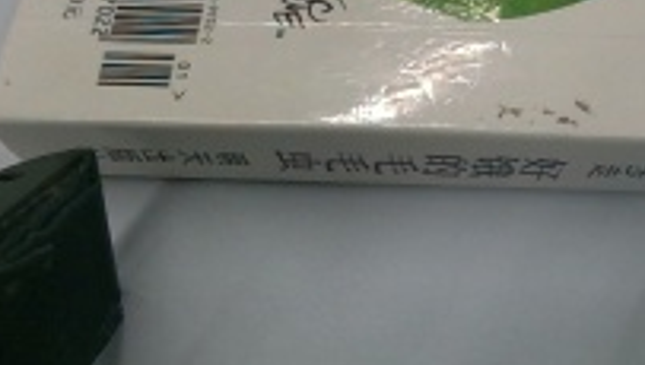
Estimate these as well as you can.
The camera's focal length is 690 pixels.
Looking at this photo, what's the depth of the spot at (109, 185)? Depth: 4.1 inches.
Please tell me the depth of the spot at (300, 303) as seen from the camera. Maybe 3.8 inches.
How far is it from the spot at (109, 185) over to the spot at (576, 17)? They're about 2.7 inches apart.
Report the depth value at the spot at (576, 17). Maybe 3.2 inches.
